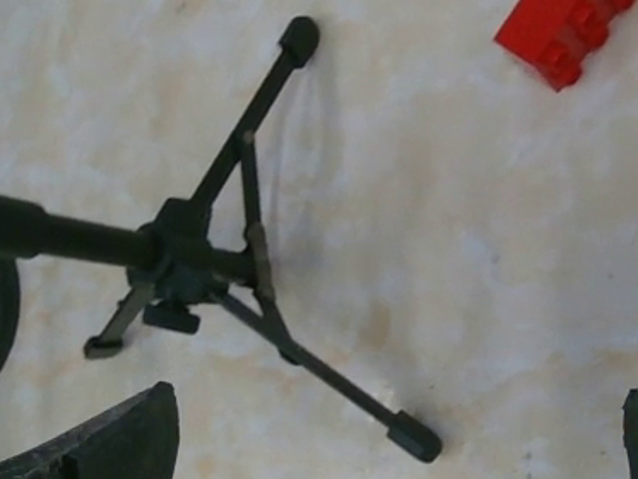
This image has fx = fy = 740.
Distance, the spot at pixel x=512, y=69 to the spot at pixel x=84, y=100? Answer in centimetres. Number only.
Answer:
25.2
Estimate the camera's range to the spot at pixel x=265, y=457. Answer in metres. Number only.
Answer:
0.330
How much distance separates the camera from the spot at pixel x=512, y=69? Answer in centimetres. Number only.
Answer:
28.9
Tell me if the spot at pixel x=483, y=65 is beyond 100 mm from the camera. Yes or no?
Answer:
Yes
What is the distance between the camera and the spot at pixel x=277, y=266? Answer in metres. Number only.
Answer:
0.341
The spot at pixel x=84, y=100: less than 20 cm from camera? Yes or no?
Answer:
No
